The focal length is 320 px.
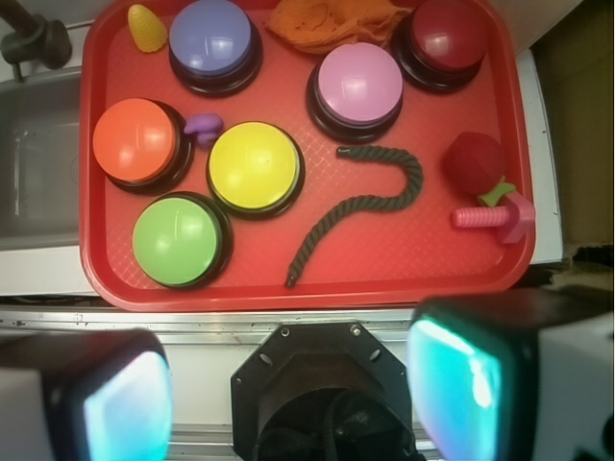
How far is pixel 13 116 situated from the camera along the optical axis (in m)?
0.289

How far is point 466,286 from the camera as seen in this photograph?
10.90 inches

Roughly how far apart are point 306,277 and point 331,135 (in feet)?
0.424

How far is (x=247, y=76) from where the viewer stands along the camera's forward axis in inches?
11.03

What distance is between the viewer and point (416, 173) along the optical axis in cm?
28.1

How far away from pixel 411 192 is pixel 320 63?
0.136 metres

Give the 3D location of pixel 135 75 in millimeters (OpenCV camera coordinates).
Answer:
(-148, -151, 288)

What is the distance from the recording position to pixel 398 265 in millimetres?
288

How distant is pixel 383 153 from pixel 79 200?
0.903 ft

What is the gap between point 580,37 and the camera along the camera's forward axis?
0.908 ft

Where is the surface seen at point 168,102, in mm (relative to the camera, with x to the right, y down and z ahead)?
(-114, -123, 288)

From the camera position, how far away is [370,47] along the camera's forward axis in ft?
0.854

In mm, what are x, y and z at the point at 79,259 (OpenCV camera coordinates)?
(-197, 23, 284)

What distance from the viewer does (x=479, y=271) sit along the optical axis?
11.35 inches

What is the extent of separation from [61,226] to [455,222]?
0.361 metres

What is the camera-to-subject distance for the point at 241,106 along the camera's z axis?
0.289m

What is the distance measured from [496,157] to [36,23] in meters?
0.432

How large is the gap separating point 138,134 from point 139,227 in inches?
2.94
